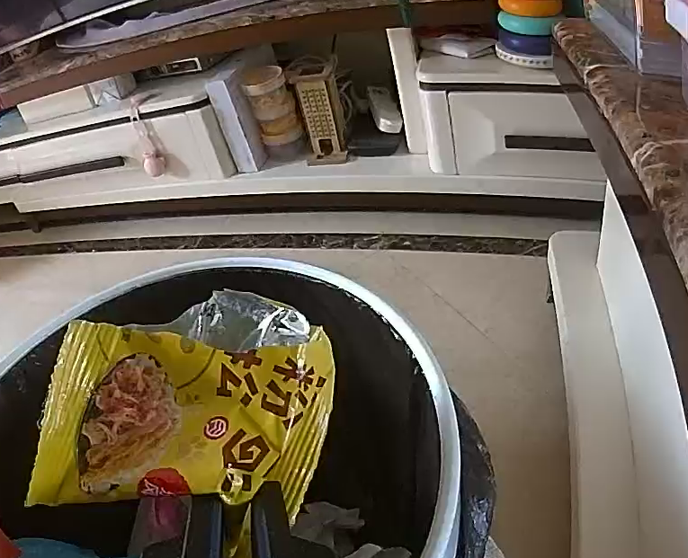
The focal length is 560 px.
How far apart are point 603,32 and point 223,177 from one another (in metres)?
0.821

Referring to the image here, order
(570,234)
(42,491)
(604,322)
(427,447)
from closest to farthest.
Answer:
(42,491) < (427,447) < (604,322) < (570,234)

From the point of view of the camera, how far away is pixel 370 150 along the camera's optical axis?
1.134 m

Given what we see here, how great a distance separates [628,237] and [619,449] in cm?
25.1

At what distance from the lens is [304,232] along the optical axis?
1.150 m

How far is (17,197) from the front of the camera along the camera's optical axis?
1303 millimetres

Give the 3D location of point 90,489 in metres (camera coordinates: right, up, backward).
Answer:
(-0.055, -0.047, -0.107)

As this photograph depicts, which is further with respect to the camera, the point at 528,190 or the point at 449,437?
the point at 528,190

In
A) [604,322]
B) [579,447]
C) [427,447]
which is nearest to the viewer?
[427,447]

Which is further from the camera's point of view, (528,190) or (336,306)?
(528,190)

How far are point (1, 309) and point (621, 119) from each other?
1306 millimetres

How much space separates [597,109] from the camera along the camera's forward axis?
475 millimetres

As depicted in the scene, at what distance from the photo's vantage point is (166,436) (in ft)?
0.365

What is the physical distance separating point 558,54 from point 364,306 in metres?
0.587

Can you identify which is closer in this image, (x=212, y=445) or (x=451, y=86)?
(x=212, y=445)

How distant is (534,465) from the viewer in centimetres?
66.2

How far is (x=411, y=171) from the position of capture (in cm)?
106.3

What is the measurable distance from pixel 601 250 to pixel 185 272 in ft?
2.264

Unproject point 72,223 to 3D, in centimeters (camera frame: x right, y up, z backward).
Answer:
(-71.6, 16.5, -135.6)

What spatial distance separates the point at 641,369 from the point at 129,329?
0.598 m

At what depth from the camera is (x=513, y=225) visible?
3.377ft

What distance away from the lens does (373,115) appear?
1177 mm

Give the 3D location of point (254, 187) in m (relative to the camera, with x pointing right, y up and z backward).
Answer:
(-0.182, 0.195, -1.151)
